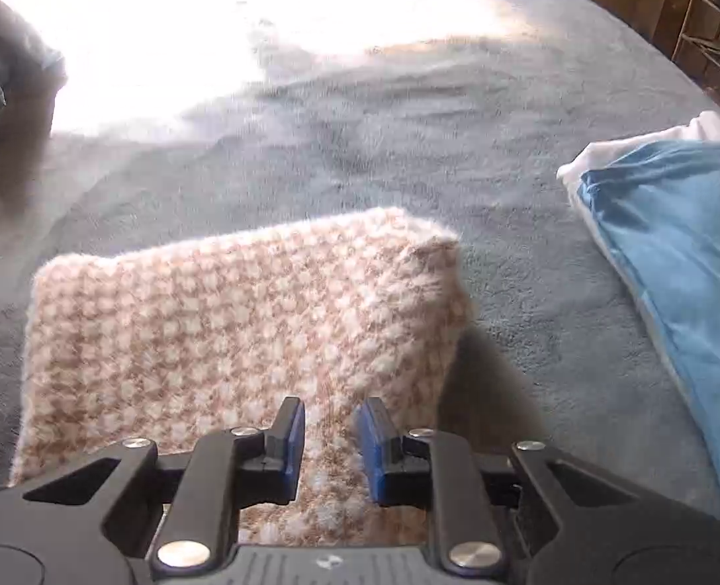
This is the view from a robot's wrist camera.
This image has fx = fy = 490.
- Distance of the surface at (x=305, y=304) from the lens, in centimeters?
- 23 cm.
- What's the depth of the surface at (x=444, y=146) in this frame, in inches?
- I'd estimate 14 in.
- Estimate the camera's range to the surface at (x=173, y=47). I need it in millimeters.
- I'd estimate 476 mm.
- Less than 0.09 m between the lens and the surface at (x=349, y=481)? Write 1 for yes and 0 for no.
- 0
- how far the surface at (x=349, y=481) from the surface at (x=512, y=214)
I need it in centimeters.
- 22 cm or so.
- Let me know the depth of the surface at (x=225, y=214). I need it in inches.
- 12 in, roughly.
